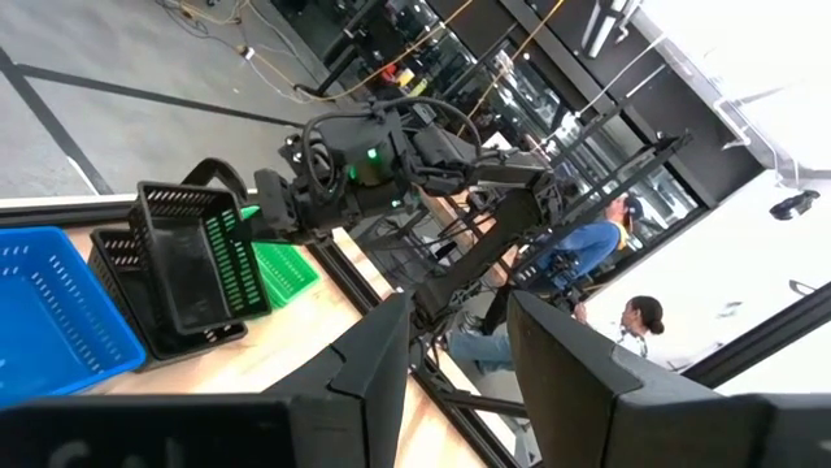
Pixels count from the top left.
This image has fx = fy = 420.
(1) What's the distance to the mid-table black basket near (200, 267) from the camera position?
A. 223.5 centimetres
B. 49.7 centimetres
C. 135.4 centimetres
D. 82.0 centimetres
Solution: B. 49.7 centimetres
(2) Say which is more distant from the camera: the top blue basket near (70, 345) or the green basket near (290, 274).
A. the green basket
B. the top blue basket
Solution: A. the green basket
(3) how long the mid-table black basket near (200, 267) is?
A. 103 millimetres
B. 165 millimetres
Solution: B. 165 millimetres
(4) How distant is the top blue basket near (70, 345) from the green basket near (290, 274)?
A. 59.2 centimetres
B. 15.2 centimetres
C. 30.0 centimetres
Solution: C. 30.0 centimetres
